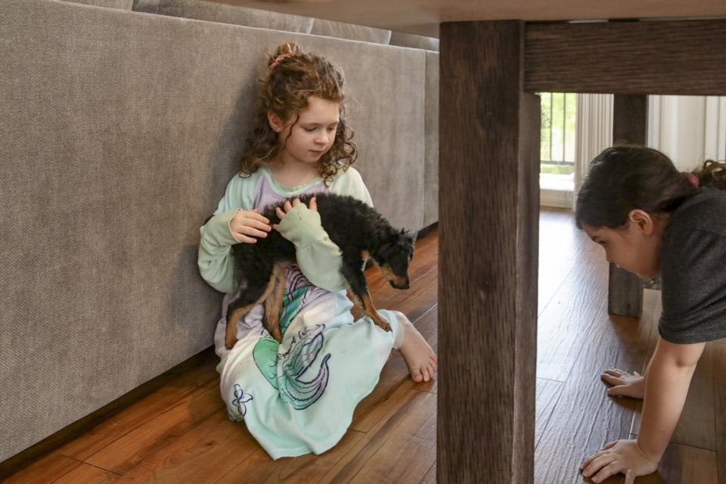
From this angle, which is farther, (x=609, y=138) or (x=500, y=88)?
(x=609, y=138)

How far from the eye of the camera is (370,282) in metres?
2.18

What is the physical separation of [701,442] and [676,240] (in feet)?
1.43

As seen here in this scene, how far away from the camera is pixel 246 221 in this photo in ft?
4.48

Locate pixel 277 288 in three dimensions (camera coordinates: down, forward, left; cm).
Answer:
(10, 147, 18)

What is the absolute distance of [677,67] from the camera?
633 millimetres

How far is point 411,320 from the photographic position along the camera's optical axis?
1.85m

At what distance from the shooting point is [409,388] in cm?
146

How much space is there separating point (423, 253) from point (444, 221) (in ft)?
5.96

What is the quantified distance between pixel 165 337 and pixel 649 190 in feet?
3.03

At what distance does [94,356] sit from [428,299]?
3.41 feet

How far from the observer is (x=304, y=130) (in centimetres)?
145

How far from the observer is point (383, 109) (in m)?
2.22

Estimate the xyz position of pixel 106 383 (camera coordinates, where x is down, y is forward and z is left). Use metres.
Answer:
(0.25, 1.24, 0.46)

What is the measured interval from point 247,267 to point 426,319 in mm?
615

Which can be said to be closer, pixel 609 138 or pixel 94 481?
pixel 94 481

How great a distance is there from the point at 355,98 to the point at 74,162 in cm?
105

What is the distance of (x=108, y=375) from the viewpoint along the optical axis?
125 centimetres

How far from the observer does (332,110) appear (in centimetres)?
146

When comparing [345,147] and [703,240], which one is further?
[345,147]

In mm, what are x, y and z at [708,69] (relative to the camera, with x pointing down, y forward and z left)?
(-155, 626, -310)

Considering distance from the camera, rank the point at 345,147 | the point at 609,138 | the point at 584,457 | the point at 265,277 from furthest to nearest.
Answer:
1. the point at 609,138
2. the point at 345,147
3. the point at 265,277
4. the point at 584,457

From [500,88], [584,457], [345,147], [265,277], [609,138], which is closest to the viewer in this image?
[500,88]
